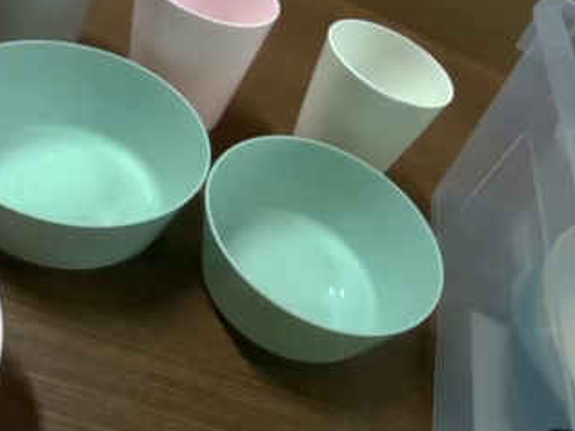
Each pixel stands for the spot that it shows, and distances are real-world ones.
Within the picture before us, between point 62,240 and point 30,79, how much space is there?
0.342 ft

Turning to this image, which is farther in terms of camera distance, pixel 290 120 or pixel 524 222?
pixel 290 120

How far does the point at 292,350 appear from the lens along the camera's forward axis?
0.253m

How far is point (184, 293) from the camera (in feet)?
0.888

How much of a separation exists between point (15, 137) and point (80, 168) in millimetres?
35

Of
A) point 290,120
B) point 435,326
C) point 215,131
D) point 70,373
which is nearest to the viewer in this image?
point 70,373

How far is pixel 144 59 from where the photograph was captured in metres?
0.315

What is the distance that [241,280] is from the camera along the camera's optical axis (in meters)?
0.236

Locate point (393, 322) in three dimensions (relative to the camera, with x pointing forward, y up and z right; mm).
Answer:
(278, -51, 50)

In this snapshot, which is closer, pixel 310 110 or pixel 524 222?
pixel 524 222

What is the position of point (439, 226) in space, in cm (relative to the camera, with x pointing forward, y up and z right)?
(37.1, -0.7, 9.3)

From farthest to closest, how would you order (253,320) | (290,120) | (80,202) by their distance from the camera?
(290,120) → (80,202) → (253,320)

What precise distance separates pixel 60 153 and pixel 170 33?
8.3 cm

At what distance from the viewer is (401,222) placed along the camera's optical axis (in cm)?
30.7

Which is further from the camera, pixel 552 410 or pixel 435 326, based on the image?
pixel 435 326

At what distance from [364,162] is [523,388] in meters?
0.145

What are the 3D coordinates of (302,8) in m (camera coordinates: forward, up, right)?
(0.535, 0.183, 0.013)

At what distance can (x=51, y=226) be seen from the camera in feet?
0.712

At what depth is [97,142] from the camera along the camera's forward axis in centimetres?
31.3

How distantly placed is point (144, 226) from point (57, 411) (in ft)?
0.255

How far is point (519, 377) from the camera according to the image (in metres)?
0.213

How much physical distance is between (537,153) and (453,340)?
0.309ft

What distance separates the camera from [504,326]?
0.238m
